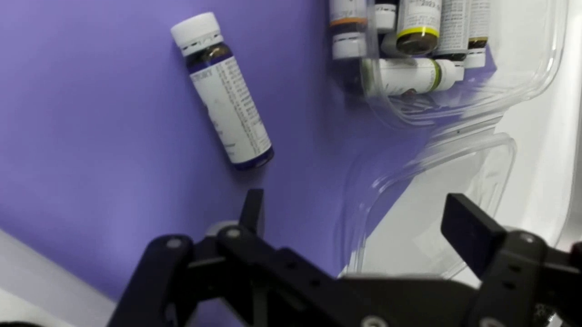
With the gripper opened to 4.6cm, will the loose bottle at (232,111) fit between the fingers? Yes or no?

yes

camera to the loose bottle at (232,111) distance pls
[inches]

6.4in

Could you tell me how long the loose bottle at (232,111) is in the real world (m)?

0.077m

